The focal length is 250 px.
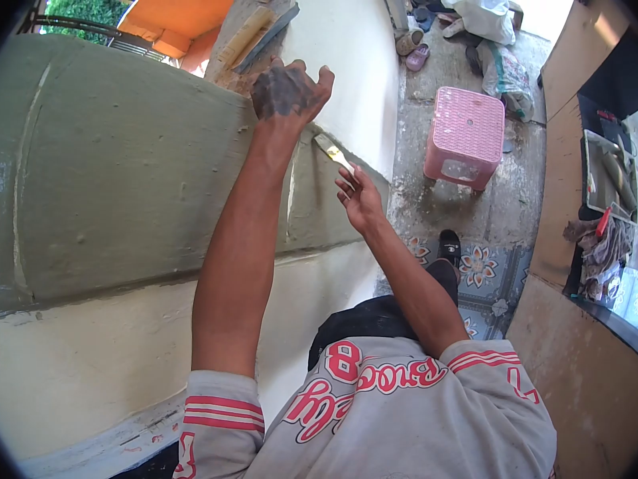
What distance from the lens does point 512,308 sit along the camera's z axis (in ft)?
3.304

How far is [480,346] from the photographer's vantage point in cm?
26.9

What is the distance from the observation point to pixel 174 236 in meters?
0.264

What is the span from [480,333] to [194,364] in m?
1.458

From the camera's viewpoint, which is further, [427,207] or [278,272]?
[427,207]

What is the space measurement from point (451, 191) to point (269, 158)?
3.892 feet

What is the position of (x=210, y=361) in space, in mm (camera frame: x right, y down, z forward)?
(-104, 116, 198)

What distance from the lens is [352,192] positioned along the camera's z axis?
1.756ft

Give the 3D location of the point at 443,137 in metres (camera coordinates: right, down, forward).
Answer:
(0.447, -0.370, 0.751)

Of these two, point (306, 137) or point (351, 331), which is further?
point (306, 137)

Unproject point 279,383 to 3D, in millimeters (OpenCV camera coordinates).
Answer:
(-109, 390, 580)

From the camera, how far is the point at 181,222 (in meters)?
0.272

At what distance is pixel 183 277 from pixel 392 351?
0.336 meters

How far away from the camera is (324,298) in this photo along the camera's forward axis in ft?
2.534

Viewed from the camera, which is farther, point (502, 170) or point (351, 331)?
point (502, 170)

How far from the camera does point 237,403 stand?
18.1 cm

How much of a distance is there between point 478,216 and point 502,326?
646 millimetres

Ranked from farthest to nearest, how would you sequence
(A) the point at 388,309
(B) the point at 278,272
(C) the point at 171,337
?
(B) the point at 278,272 > (A) the point at 388,309 > (C) the point at 171,337

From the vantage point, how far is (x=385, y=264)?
0.437 metres

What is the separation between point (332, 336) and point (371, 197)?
27.1 cm

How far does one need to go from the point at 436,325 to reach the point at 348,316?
6.67 inches

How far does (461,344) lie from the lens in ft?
0.941

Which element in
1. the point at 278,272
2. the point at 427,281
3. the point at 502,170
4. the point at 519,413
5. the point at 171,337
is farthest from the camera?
the point at 502,170
